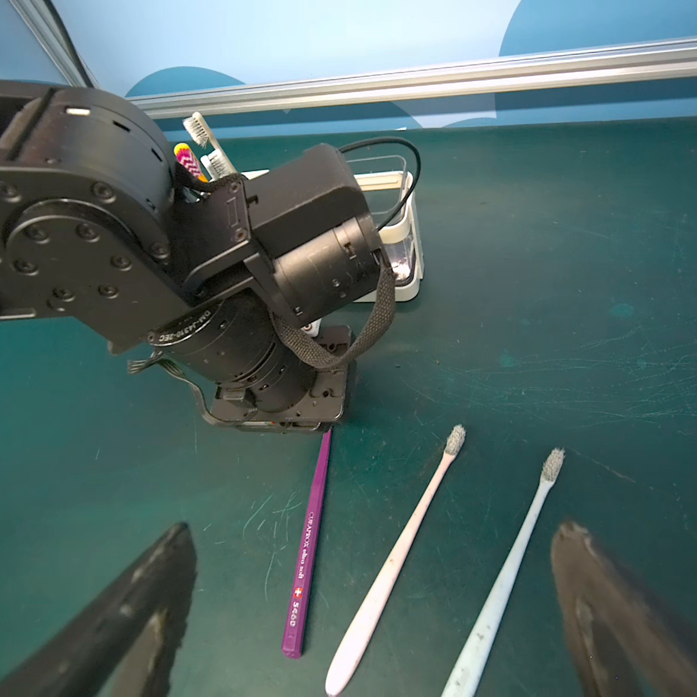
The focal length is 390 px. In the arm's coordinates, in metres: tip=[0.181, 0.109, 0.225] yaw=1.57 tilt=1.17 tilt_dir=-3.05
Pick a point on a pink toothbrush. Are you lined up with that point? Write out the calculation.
Pink toothbrush: at (402, 543)
Where the gripper would land if it went straight down: (436, 630)
Offset right in the image: about -0.020 m
Offset up in the image: about 0.049 m
Image right, in the arm's axes = (cos(yaw), sin(yaw)) = (cos(1.57), sin(1.57)) = (0.001, 1.000)
Image up, in the arm's axes = (-sin(yaw), cos(yaw)) = (-1.000, 0.001)
Move = offset right * image right + offset up * image up = -0.020 * (0.001, 1.000) + 0.049 * (-1.000, 0.001) = (-0.049, -0.020) m
Target = tip + move = (0.181, 0.109) + (-0.049, -0.020) = (0.132, 0.089) m
Length of the move = sqrt((-0.049)^2 + (-0.020)^2) = 0.053 m
Lined up (within 0.02 m)? 0.053 >= 0.02, so no
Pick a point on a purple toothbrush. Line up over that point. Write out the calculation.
Purple toothbrush: at (309, 543)
Where the gripper would land if it went straight down: (436, 630)
Offset right in the image: about -0.092 m
Offset up in the image: about 0.051 m
Image right, in the arm's axes = (cos(yaw), sin(yaw)) = (cos(1.57), sin(1.57)) = (0.001, 1.000)
Image up, in the arm's axes = (-sin(yaw), cos(yaw)) = (-1.000, 0.001)
Move = offset right * image right + offset up * image up = -0.092 * (0.001, 1.000) + 0.051 * (-1.000, 0.001) = (-0.051, -0.092) m
Target = tip + move = (0.181, 0.109) + (-0.051, -0.092) = (0.130, 0.017) m
Length of the move = sqrt((-0.051)^2 + (-0.092)^2) = 0.105 m
Lined up to begin with (within 0.02 m)? 0.105 >= 0.02, so no
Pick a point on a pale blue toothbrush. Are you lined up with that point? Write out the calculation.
Pale blue toothbrush: at (513, 560)
Where the gripper would land if it went straight down: (436, 630)
Offset right in the image: about 0.057 m
Offset up in the image: about 0.036 m
Image right, in the arm's axes = (cos(yaw), sin(yaw)) = (cos(1.57), sin(1.57)) = (0.001, 1.000)
Image up, in the arm's axes = (-sin(yaw), cos(yaw)) = (-1.000, 0.001)
Move = offset right * image right + offset up * image up = 0.057 * (0.001, 1.000) + 0.036 * (-1.000, 0.001) = (-0.036, 0.057) m
Target = tip + move = (0.181, 0.109) + (-0.036, 0.057) = (0.145, 0.166) m
Length of the move = sqrt((-0.036)^2 + 0.057^2) = 0.067 m
Lined up (within 0.02 m)? 0.067 >= 0.02, so no
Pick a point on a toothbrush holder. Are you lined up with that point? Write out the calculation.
Toothbrush holder: at (413, 240)
Where the gripper would land if it went straight down: (436, 630)
Offset right in the image: about 0.013 m (as if seen from straight overhead; perspective puts the point's pixel left of the landing spot)
Offset up in the image: about 0.304 m
Image right, in the arm's axes = (cos(yaw), sin(yaw)) = (cos(1.57), sin(1.57)) = (0.001, 1.000)
Image up, in the arm's axes = (-sin(yaw), cos(yaw)) = (-1.000, 0.001)
Move = offset right * image right + offset up * image up = 0.013 * (0.001, 1.000) + 0.304 * (-1.000, 0.001) = (-0.304, 0.013) m
Target = tip + move = (0.181, 0.109) + (-0.304, 0.013) = (-0.123, 0.122) m
Length of the move = sqrt((-0.304)^2 + 0.013^2) = 0.304 m
Lined up (within 0.02 m)? 0.304 >= 0.02, so no
